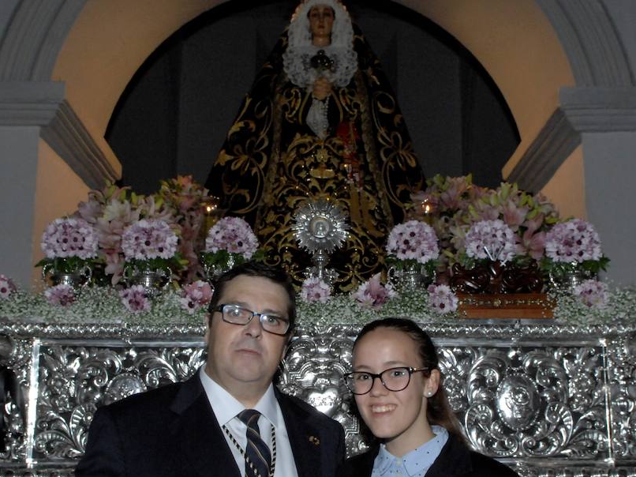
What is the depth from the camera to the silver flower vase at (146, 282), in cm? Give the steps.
Opposite edges: (127, 280), (169, 281)
Physical span across the view ≈ 18.3 cm
Span in pixels = √((169 - 127)² + (281 - 280)²) = 42 px
Focal length ≈ 800 px
Depth = focal length · physical span / span in pixels = 800 · 18.3 / 42 = 348.6 cm
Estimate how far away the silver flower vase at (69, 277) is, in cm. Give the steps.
Opposite edges: (42, 277), (91, 277)
Physical span across the view ≈ 21.8 cm
Span in pixels = 91 - 42 = 49 px
Depth = focal length · physical span / span in pixels = 800 · 21.8 / 49 = 355.9 cm
